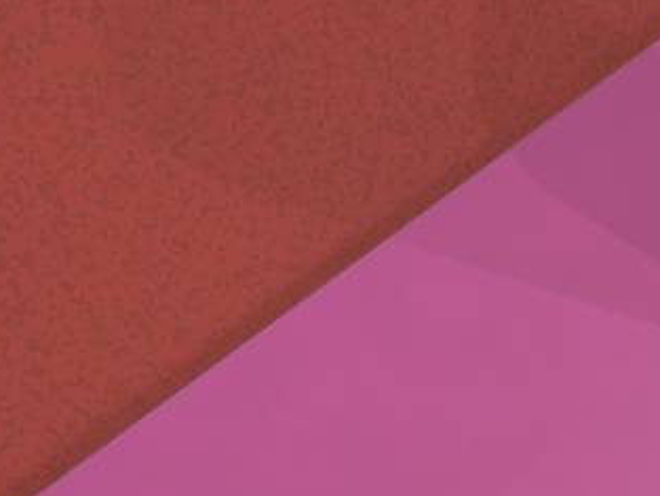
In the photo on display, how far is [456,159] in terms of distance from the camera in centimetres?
25.4

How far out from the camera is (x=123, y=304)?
24.2cm

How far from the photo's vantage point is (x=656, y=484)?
0.272 m

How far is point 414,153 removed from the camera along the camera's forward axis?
25.2 cm

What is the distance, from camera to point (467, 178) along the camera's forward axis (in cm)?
25.5

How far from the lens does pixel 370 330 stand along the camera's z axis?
251 millimetres
